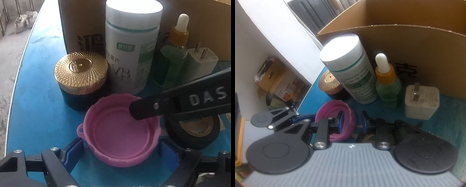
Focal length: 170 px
How far from the camera would you say the pink lid at pixel x=119, y=135 is? -> The camera is 13.5 cm from the pink lid at pixel x=119, y=135.
need distance the tall white bottle at pixel x=132, y=48 to the point at x=104, y=138 -> I get 8.0 cm.
Distance of the pink lid at pixel x=119, y=135 relative to the white plug charger at pixel x=201, y=62? -> Around 12.8 cm, point to point.
What is the depth value of the open cardboard box at pixel x=219, y=17? -> The open cardboard box at pixel x=219, y=17 sits about 17.4 cm away.
If I drew a straight line from the gold lid at pixel x=81, y=75 to the blue table at pixel x=38, y=106, how long would it be? -> Roughly 7.1 cm in a straight line.
Is distance camera to the tall white bottle at pixel x=132, y=48 smaller than 30 cm? -> Yes.
